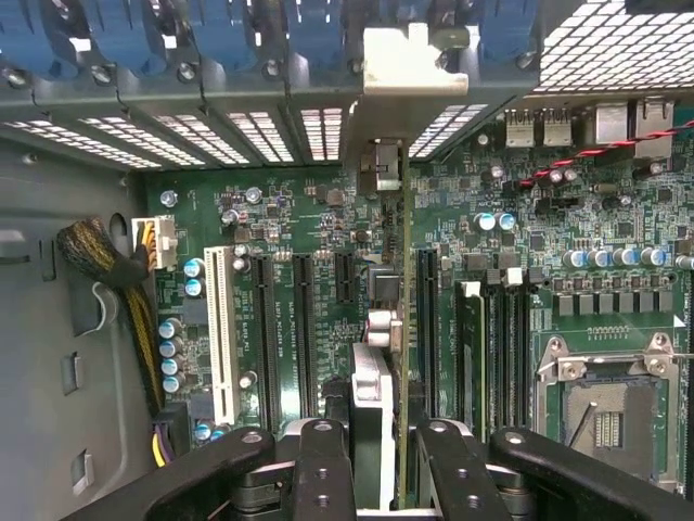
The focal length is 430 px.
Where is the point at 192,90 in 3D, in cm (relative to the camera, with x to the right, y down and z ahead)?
(-3.7, -4.2, 10.2)

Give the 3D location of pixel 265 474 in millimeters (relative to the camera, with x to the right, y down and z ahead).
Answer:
(-18, 47, 96)

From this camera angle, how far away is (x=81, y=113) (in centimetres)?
11.0

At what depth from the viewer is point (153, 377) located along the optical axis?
8.25 inches

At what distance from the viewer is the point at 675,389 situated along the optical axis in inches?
8.78

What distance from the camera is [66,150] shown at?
142 millimetres

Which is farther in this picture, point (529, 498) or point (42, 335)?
point (42, 335)

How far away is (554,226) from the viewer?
217 mm

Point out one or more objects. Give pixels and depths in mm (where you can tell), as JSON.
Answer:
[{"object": "gpu", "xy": [403, 327]}, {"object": "motherboard", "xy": [326, 228], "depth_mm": 214}]

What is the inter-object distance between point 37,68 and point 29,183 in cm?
6.0

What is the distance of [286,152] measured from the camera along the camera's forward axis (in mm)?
176

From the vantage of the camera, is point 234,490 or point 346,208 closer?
point 234,490

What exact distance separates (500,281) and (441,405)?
70 millimetres

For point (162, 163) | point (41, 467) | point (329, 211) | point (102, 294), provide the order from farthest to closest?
point (329, 211) → point (162, 163) → point (102, 294) → point (41, 467)

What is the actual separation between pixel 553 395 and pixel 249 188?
189 millimetres

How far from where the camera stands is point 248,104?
11.0cm

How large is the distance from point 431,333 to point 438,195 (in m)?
0.069

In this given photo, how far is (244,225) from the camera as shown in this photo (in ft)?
0.698
